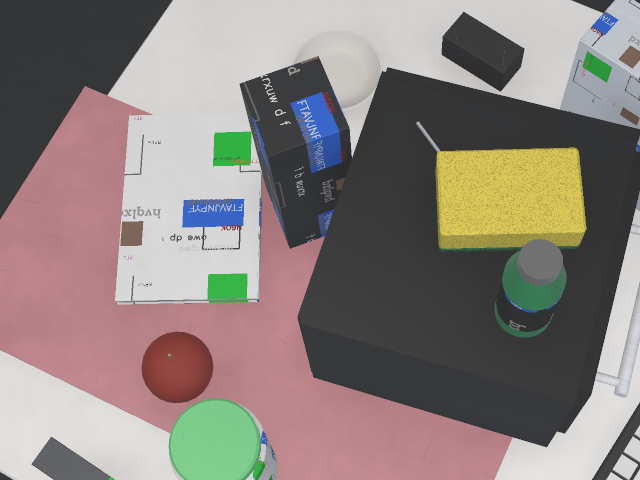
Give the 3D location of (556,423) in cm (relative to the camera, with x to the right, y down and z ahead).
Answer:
(19.3, 15.0, 89.4)

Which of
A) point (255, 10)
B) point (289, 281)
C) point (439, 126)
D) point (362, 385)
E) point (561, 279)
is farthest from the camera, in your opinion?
point (255, 10)

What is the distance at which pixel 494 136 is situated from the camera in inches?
36.05

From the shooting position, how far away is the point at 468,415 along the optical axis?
961mm

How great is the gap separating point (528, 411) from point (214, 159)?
1.340ft

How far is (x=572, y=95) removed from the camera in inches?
38.70

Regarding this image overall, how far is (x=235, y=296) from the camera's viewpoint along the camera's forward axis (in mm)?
1038

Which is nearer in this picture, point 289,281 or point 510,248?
point 510,248

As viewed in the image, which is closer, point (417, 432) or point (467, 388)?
point (467, 388)

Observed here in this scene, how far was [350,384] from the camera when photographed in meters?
0.99

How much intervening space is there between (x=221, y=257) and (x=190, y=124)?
151 millimetres

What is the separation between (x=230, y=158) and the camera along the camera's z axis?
1094 mm

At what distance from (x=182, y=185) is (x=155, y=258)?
8.0cm

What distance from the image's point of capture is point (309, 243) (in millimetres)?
1066

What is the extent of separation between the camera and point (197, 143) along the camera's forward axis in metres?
1.10

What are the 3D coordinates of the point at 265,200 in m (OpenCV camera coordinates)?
(-0.054, -0.039, 1.087)

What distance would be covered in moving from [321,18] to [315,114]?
1.006ft
